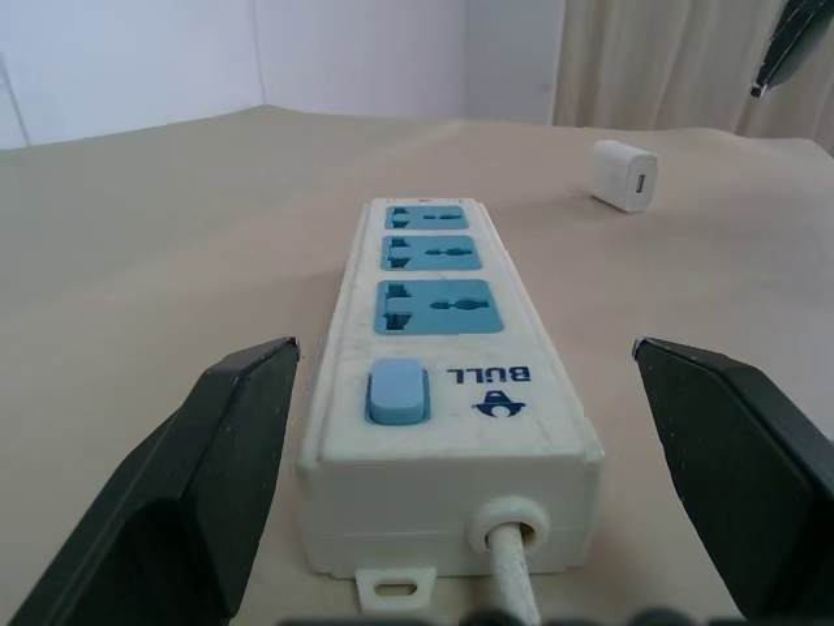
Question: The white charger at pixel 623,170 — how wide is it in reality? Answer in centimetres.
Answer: Close to 4.2 cm.

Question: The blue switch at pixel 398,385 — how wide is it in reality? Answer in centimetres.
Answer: Close to 1.1 cm.

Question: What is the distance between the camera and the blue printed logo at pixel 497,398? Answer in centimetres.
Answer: Depth: 9.9 cm.

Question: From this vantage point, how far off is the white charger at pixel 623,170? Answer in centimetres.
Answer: The depth is 30.7 cm.

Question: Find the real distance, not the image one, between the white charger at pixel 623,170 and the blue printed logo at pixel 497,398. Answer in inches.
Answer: Roughly 10.0 in in a straight line.

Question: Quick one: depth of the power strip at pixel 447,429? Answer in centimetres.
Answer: The camera is 9.2 cm from the power strip at pixel 447,429.

